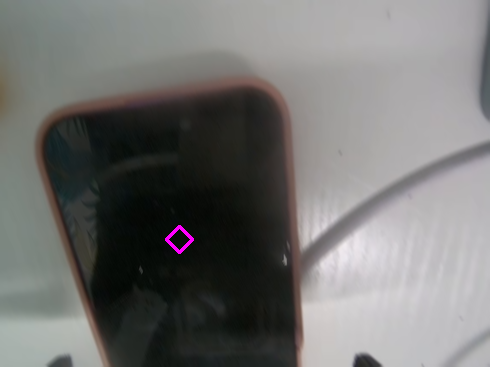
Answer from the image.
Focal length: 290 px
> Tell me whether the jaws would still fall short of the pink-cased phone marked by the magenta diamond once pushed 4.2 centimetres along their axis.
Nope
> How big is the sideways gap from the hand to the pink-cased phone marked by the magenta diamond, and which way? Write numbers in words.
Left by one centimetre
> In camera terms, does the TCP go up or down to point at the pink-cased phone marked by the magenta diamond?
Up
